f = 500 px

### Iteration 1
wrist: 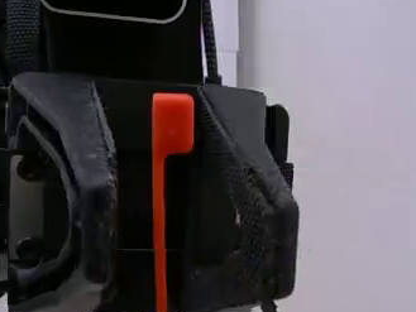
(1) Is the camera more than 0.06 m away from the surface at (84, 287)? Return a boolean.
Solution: True
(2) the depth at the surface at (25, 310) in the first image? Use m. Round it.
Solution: 0.12

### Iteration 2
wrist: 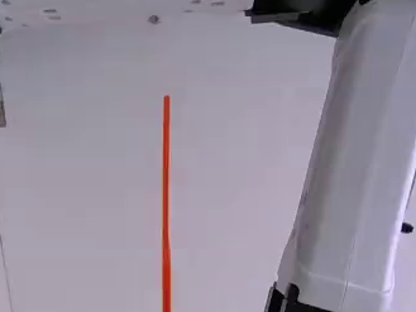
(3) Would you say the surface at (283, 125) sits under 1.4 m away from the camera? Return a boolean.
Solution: True
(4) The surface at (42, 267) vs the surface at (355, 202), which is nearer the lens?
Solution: surface at (355, 202)
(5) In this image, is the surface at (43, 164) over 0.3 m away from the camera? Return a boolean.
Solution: True
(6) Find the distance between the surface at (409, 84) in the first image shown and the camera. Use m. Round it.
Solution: 0.61
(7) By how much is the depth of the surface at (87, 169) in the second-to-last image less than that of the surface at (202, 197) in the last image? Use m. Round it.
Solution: 0.71
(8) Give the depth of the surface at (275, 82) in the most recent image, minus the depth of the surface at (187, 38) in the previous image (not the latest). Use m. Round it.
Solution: 0.63
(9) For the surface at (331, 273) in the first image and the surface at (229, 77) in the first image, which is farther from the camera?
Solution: surface at (229, 77) in the first image
